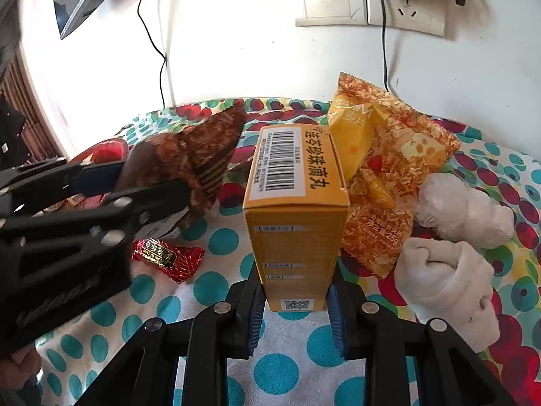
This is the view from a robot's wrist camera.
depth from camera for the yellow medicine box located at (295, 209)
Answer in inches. roughly 2.4 inches
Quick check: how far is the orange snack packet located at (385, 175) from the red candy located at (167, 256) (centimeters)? roughly 16.1 centimeters
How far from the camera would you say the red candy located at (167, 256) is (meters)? roughly 0.140 meters
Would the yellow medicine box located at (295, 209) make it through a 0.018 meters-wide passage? no
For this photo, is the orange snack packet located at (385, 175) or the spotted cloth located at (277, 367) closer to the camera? the spotted cloth
